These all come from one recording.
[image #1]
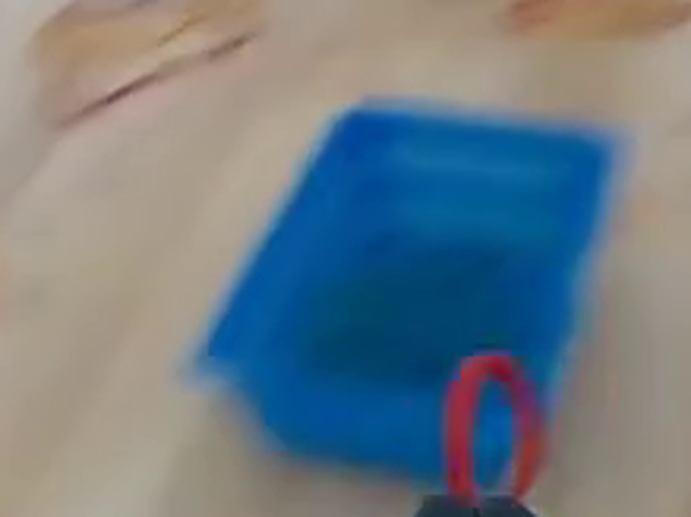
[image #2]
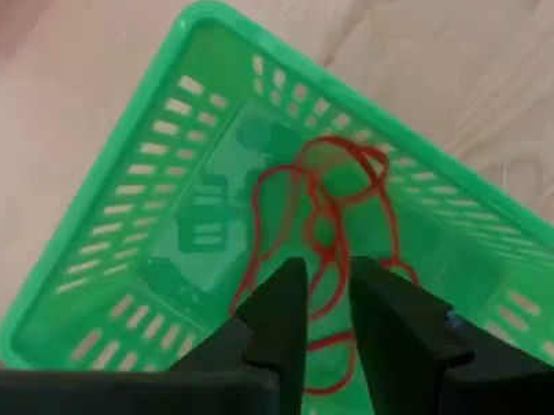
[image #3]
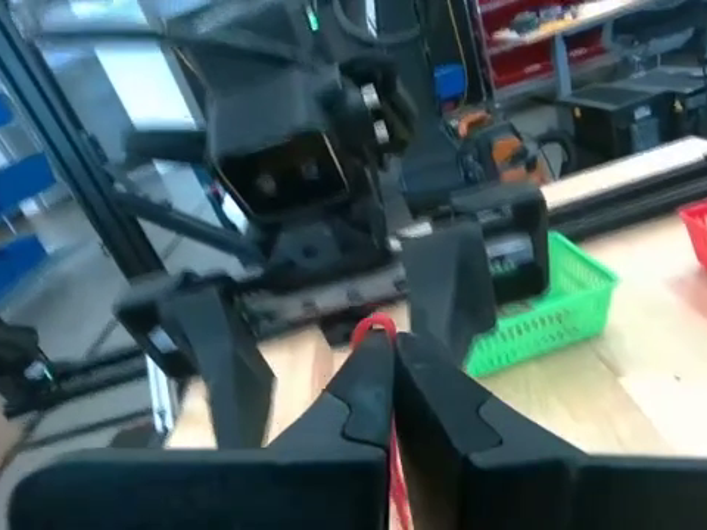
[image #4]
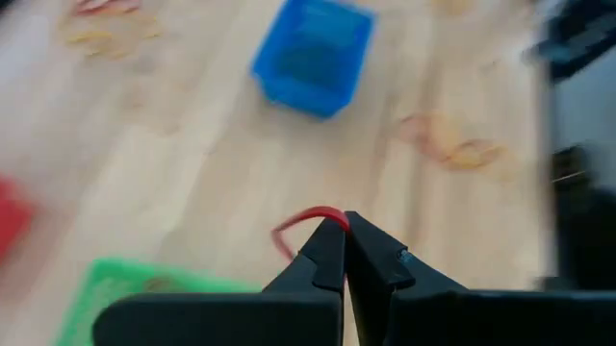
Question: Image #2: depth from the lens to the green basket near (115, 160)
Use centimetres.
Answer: 11.1

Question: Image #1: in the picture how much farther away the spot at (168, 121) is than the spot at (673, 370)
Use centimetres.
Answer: 15.2

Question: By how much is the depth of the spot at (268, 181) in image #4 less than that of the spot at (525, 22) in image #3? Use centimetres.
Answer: 287.2

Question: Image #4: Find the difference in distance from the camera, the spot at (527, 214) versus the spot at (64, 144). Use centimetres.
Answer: 6.5

